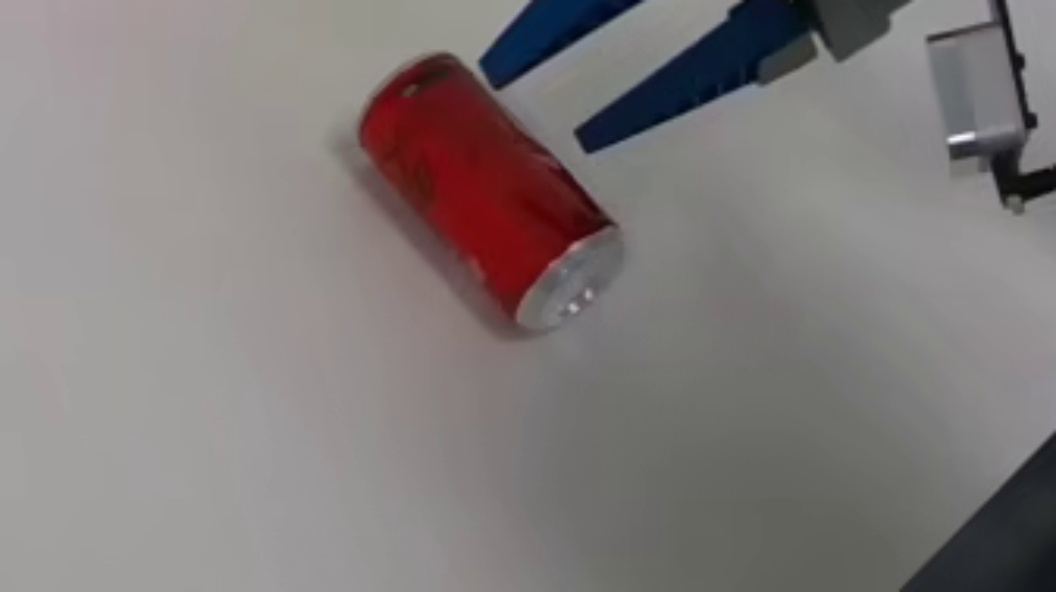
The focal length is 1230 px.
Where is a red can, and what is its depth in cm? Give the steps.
Location: (540, 245)
Edge pixels: (387, 81), (590, 299)
Span in the image = sqrt((590 - 387)^2 + (299 - 81)^2) = 298 px
Real span ≈ 11.3 cm
Depth = focal length * real span / span in the image = 1230 * 11.3 / 298 = 46.6 cm
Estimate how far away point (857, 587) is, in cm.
44.3
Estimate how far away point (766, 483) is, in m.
0.461
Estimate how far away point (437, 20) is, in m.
0.575
